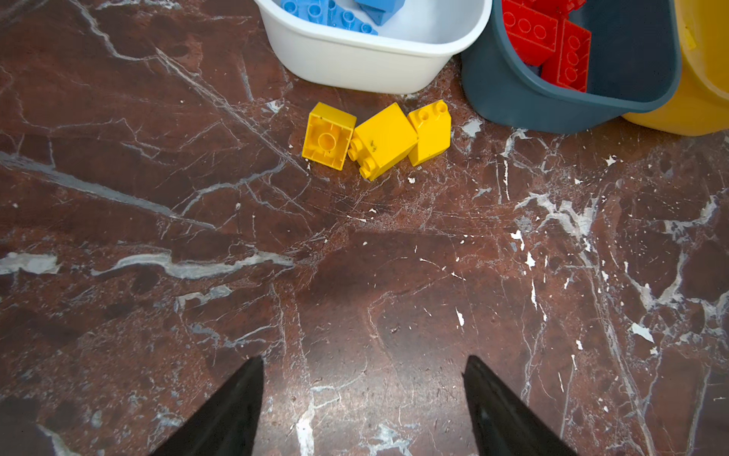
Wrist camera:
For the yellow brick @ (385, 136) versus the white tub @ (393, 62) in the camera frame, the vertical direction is down.
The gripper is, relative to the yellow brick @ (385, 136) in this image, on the left.
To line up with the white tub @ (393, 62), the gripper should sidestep right.
